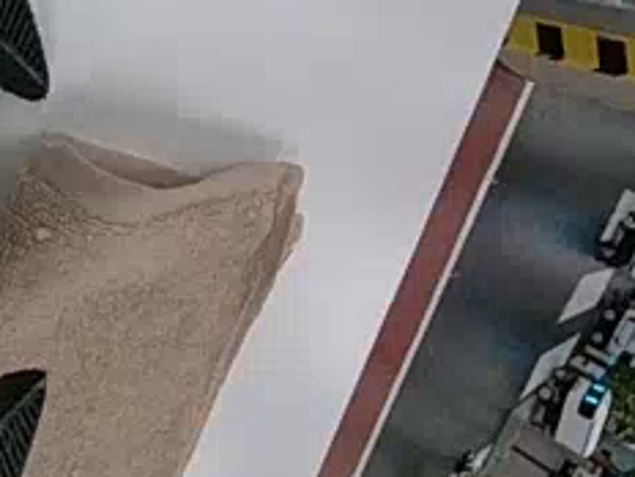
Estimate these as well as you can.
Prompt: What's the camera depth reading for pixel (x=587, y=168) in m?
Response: 4.41 metres.

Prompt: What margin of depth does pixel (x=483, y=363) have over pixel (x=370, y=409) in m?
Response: 1.39 metres.

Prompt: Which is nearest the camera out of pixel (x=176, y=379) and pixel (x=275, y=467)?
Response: Pixel (x=176, y=379).

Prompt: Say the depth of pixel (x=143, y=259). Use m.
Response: 0.25 metres.

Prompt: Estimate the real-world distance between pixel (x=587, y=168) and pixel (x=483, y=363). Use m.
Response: 1.61 metres.

